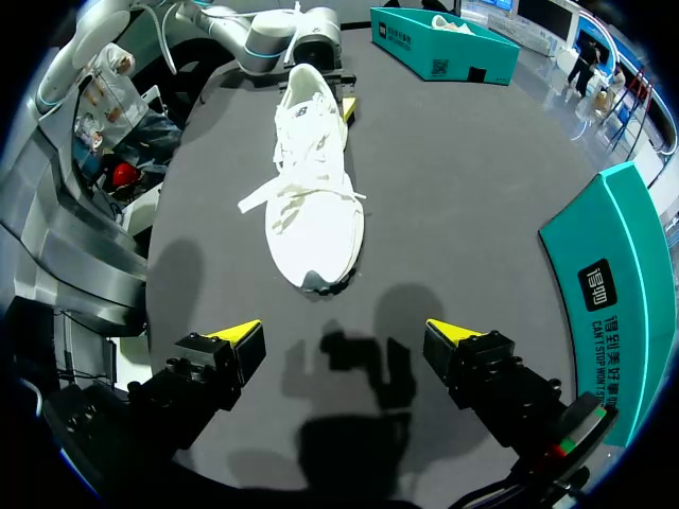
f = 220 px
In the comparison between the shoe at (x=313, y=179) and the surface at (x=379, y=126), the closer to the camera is the shoe at (x=313, y=179).
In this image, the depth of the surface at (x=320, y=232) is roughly 21 centimeters.
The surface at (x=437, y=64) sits 34 centimeters from the camera.
